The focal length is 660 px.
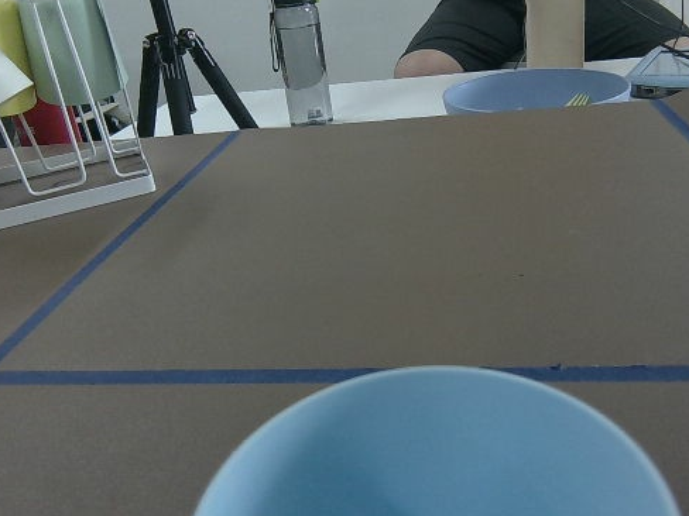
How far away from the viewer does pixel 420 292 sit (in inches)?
13.27

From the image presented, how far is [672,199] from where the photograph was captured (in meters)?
0.396

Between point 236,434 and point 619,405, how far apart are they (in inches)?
5.75

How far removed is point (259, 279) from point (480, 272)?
123 millimetres

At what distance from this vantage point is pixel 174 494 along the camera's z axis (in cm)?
23.8

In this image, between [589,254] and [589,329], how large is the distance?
0.236 ft

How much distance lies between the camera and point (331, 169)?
525 millimetres

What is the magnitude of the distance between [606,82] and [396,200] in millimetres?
404

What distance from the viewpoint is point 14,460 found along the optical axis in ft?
0.869

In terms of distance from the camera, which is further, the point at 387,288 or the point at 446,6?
the point at 446,6

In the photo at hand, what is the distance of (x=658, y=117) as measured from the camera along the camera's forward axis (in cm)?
54.2

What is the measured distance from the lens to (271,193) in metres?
0.493

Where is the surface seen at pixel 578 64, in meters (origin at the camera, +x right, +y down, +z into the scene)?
(0.413, -0.343, 1.134)

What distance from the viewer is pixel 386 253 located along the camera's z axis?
383 millimetres

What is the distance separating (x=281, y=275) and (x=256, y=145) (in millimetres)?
269

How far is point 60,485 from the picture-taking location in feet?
0.818

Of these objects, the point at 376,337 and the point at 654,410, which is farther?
the point at 376,337

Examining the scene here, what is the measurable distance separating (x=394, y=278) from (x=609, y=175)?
191 millimetres

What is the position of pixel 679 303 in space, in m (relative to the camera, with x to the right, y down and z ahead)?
(0.154, 0.021, 0.297)

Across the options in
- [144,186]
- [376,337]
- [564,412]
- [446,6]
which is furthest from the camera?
[446,6]

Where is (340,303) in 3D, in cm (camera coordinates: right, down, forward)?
(-0.2, 2.3, 33.8)

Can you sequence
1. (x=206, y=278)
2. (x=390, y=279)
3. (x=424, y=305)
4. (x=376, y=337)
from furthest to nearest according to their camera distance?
1. (x=206, y=278)
2. (x=390, y=279)
3. (x=424, y=305)
4. (x=376, y=337)
